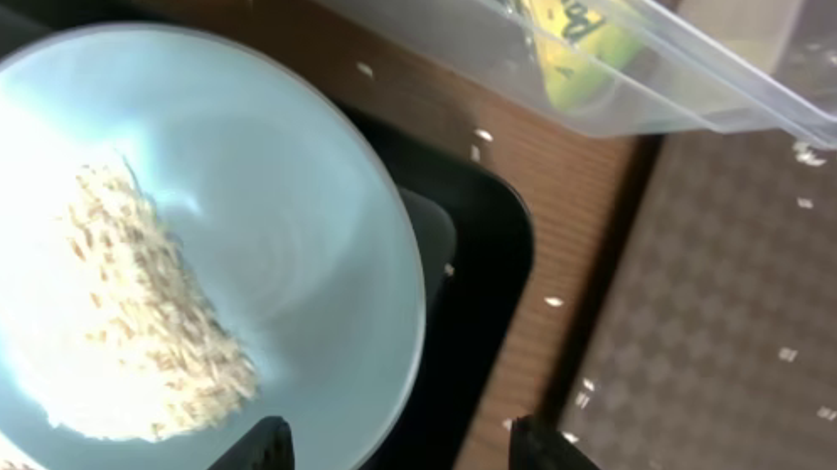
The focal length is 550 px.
The camera depth at the bowl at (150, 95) is 15 centimeters.
Aiming the tool tip at the bowl without moving forward requires 7 centimeters left and 5 centimeters up.
